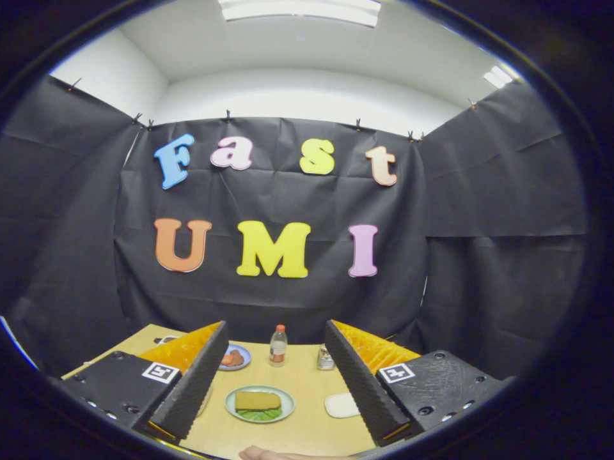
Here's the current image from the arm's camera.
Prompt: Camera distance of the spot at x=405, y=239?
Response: About 1099 mm.

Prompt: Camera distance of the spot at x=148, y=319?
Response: About 780 mm.

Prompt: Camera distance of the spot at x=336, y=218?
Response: About 1073 mm.

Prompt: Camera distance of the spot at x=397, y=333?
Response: About 999 mm.

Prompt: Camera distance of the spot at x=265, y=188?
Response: About 1029 mm.

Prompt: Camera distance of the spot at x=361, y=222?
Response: About 1087 mm.

